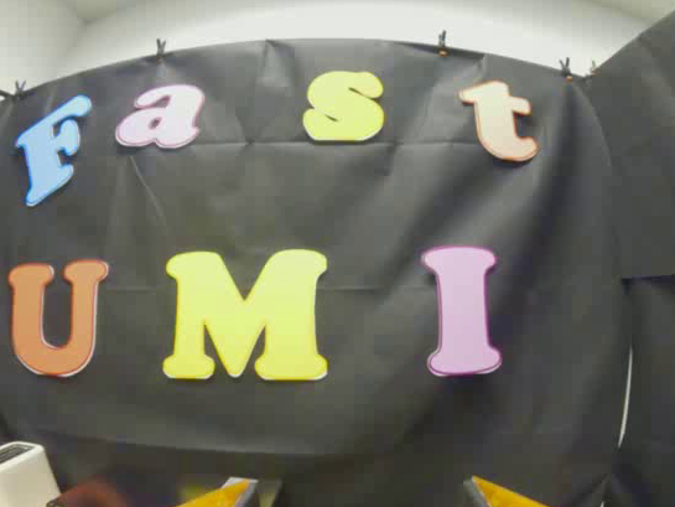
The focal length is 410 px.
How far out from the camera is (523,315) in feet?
2.591

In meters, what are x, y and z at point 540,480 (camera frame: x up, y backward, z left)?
(-0.557, -0.668, -0.467)

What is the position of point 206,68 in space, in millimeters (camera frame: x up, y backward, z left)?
(592, -935, 352)

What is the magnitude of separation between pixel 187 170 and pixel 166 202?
96 millimetres

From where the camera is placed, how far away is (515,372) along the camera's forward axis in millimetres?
749

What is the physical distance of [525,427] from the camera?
2.334ft

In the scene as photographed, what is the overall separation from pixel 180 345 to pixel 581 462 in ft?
3.167

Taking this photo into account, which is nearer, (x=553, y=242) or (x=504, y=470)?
(x=504, y=470)

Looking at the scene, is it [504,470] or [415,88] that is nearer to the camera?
[504,470]

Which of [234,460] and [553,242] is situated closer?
[234,460]

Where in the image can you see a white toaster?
(4,482)

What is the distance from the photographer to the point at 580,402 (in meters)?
0.714

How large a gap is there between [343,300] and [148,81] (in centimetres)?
86.1

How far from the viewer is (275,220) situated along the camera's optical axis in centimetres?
84.4

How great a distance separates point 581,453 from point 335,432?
59.1 centimetres

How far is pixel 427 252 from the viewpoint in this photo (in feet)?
2.699

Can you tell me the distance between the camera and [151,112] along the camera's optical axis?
87.8cm

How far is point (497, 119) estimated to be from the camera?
36.42 inches
